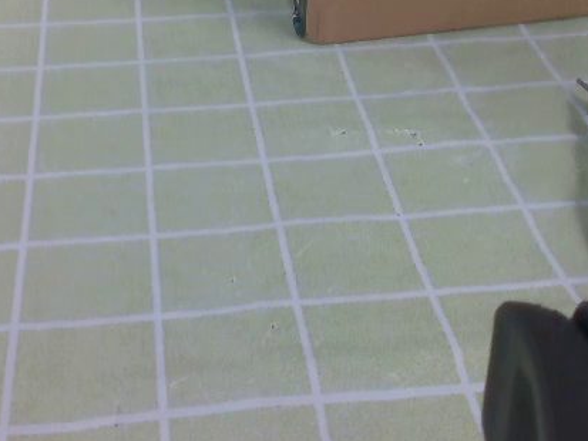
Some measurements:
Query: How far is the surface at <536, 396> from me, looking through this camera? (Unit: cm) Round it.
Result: 9 centimeters
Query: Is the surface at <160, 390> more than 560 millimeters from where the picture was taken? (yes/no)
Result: No
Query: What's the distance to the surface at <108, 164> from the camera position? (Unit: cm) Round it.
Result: 36 centimeters
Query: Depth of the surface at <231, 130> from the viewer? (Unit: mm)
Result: 379 millimeters
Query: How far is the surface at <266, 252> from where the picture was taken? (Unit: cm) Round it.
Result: 33 centimeters
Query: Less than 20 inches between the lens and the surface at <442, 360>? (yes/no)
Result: Yes
